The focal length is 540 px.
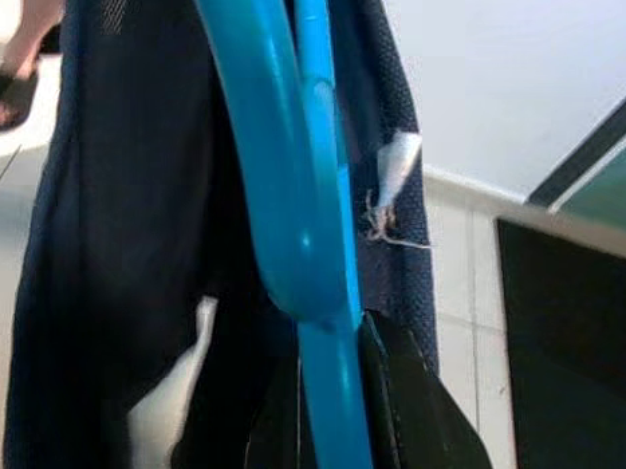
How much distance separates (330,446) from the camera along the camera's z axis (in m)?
0.06

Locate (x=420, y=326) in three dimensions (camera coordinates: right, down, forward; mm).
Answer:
(23, 20, 119)

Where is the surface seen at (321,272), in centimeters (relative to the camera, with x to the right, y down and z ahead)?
(0.1, 0.4, 6.2)

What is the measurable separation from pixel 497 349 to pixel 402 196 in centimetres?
106.3

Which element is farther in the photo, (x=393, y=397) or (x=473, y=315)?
(x=473, y=315)

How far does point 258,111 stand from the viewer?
61 mm

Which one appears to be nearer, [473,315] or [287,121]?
[287,121]

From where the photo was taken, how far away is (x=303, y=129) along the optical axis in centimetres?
6.2

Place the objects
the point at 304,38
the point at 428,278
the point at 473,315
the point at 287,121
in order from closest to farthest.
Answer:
the point at 287,121 < the point at 304,38 < the point at 428,278 < the point at 473,315

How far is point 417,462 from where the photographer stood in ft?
0.22

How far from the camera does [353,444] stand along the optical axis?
0.212 ft

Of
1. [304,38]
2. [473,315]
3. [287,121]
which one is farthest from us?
[473,315]

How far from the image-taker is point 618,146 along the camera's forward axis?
1.10 meters

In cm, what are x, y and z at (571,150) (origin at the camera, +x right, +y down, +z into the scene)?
(52.5, -17.1, 111.8)

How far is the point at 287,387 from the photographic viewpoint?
0.08 metres

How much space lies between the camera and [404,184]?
12.4 cm

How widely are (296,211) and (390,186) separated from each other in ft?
0.21

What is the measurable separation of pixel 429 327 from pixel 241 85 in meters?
0.08

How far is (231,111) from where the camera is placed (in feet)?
0.20

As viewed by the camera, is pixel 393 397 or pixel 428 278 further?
pixel 428 278

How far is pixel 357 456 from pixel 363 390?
0.039ft

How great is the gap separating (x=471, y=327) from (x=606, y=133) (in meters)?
0.46
